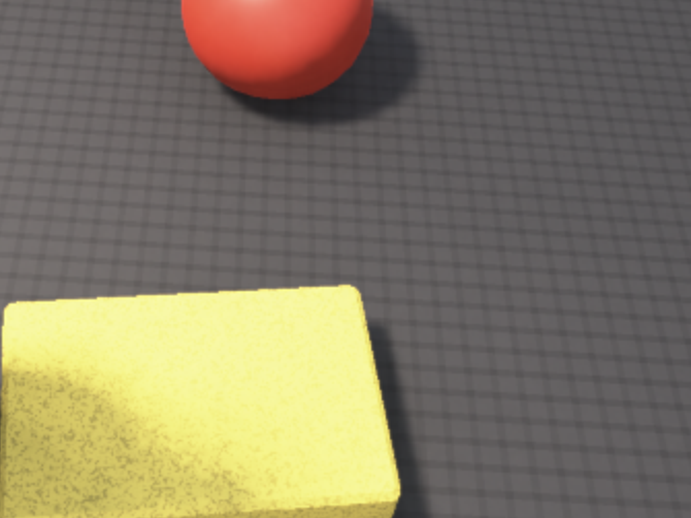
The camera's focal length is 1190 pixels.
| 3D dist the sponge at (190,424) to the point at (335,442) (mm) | 42 |
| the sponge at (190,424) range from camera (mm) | 354 |
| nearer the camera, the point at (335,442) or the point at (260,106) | point at (335,442) |
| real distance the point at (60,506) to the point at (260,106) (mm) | 191 |
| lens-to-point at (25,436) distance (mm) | 344 |
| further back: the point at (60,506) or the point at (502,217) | point at (502,217) |
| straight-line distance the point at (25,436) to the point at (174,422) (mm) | 43 |
